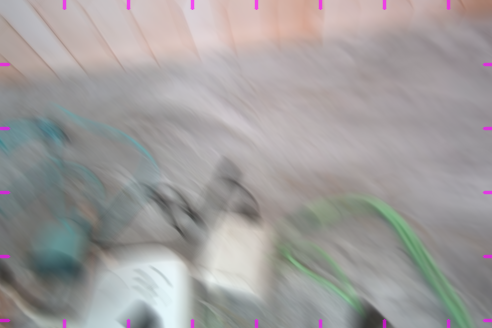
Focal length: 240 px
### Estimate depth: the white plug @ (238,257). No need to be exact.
It's roughly 20 cm from the lens.

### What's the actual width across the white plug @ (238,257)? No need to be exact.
I'd estimate 5 cm.

